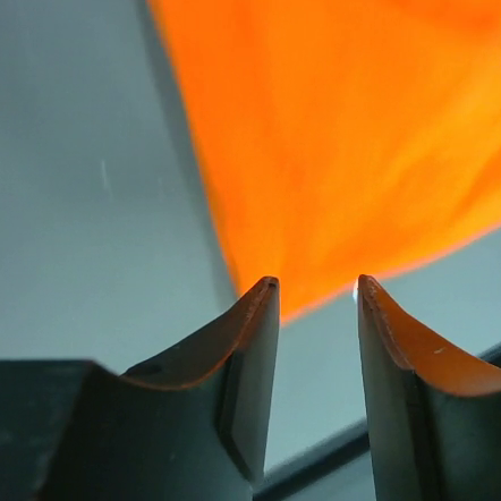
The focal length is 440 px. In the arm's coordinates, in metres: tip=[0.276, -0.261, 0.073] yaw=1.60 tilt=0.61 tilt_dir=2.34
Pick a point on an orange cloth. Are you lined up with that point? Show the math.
Orange cloth: pixel (388, 107)
Going straight down, the gripper lands at: (264, 227)
Offset right in the image ≈ 0.055 m
Offset up in the image ≈ 0.045 m
Image right, in the arm's axes = (cos(yaw), sin(yaw)) = (cos(1.60), sin(1.60)) = (-0.029, 1.000)
Image up, in the arm's axes = (-sin(yaw), cos(yaw)) = (-1.000, -0.029)
Move = offset right × image right + offset up × image up = 0.055 × (-0.029, 1.000) + 0.045 × (-1.000, -0.029) = (-0.047, 0.054) m
Goal = tip + move = (0.276, -0.261) + (-0.047, 0.054) = (0.229, -0.207) m
Distance to move = √((-0.047)² + 0.054²) = 0.072 m
Lined up (within 0.02 m)? 0.072 ≥ 0.02, so no
